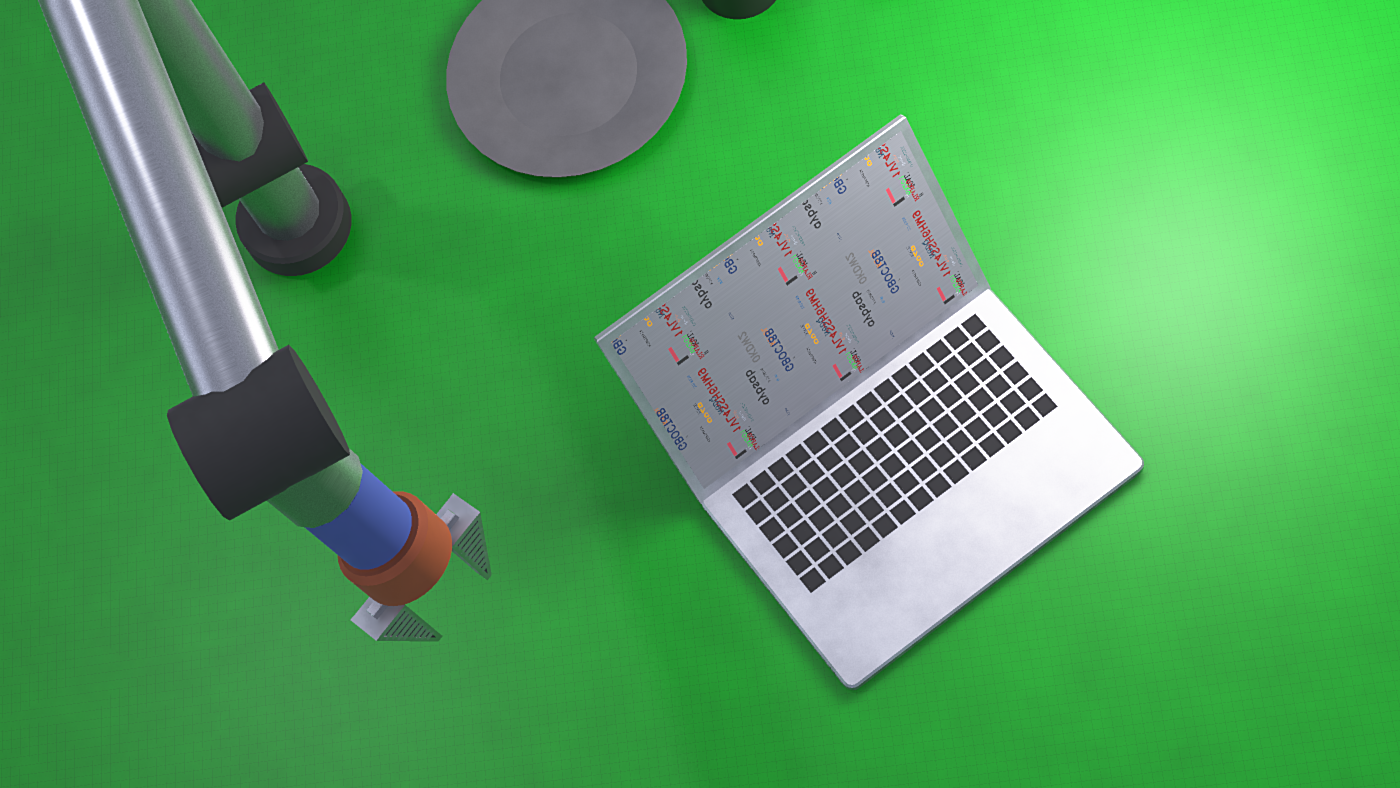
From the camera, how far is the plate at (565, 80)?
2.1 m
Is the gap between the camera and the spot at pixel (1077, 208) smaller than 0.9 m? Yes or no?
No
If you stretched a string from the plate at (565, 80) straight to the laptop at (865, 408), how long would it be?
0.4 m
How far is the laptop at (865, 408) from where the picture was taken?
2.0 m
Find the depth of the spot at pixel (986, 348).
2.0 m
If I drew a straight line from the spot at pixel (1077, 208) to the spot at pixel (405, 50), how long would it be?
0.6 m
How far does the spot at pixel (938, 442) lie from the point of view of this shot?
1.9 m
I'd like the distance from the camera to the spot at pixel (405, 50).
2.2 m
